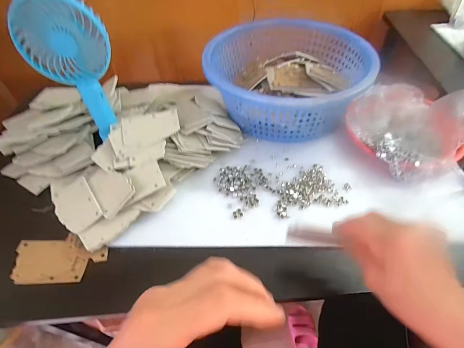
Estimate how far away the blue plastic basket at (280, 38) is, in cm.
48.0
